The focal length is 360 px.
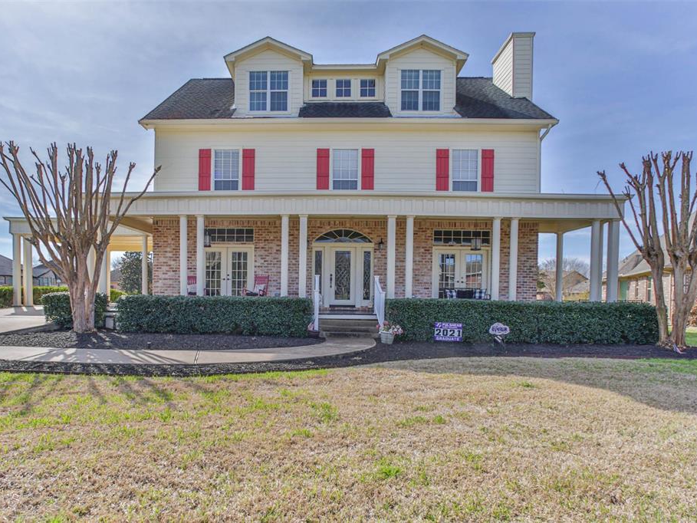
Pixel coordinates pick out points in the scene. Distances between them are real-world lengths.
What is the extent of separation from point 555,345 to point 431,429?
652cm

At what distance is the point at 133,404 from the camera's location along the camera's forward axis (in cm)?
410

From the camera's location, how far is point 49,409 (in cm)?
390

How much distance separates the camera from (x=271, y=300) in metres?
8.95

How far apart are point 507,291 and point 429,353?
5.88 meters

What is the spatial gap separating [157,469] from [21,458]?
1.20 meters

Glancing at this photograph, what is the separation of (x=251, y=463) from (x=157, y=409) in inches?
67.4

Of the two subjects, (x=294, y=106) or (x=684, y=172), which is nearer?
(x=684, y=172)

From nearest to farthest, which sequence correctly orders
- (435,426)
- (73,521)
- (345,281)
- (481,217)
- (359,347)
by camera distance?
(73,521) < (435,426) < (359,347) < (481,217) < (345,281)

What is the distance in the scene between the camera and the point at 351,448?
3.22m

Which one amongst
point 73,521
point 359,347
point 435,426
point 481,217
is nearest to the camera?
point 73,521

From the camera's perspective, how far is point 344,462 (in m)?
2.97

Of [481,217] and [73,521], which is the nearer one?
[73,521]

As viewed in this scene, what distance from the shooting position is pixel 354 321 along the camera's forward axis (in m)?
9.79

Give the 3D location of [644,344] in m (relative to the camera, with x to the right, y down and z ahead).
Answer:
(7.19, 2.02, 8.96)

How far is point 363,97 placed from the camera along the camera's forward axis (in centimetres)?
1360

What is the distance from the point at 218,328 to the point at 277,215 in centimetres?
364

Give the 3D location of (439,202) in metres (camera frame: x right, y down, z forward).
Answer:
(2.53, -1.64, 10.13)

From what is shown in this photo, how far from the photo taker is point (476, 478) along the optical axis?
9.20ft

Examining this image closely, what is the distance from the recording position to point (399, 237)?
12.2 metres

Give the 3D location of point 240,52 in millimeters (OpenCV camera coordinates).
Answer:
(-3785, -7302, 12525)

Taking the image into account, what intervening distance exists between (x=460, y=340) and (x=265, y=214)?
20.3ft

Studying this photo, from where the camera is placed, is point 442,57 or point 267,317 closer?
point 267,317
